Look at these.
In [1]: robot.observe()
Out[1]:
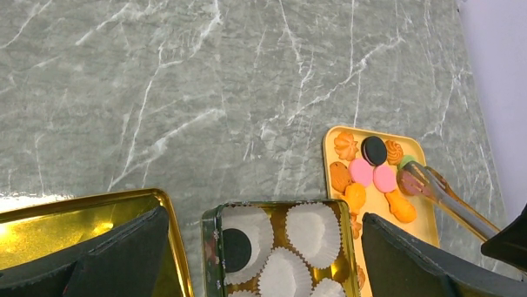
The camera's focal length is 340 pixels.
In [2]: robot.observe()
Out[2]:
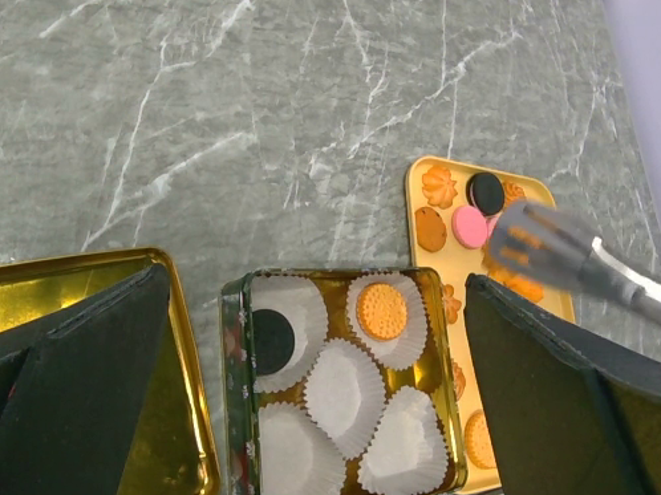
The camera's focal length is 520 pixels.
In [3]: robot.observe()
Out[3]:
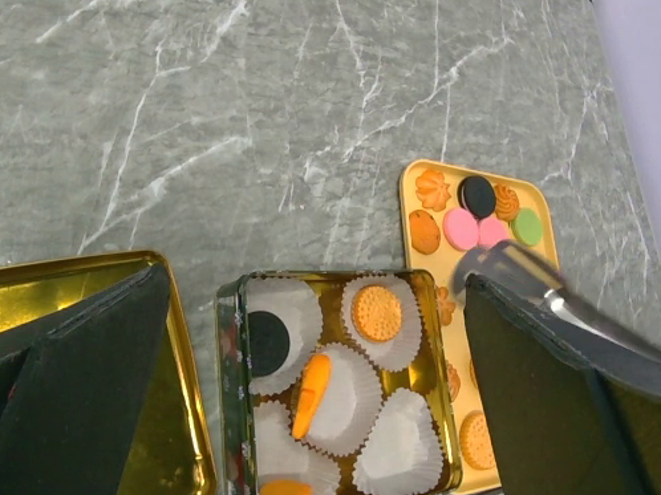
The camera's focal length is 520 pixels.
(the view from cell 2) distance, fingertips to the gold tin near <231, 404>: 23.5 cm
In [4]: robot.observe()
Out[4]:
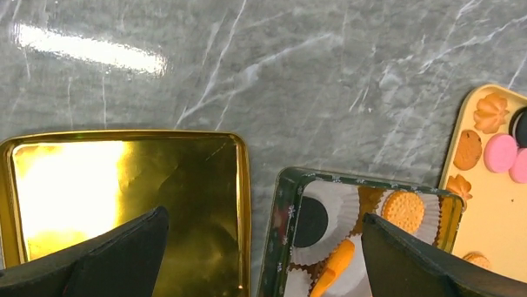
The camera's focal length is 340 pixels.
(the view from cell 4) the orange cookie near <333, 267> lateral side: Right
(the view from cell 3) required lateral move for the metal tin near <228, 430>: Left
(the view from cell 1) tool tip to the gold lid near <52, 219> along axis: 7.9 cm
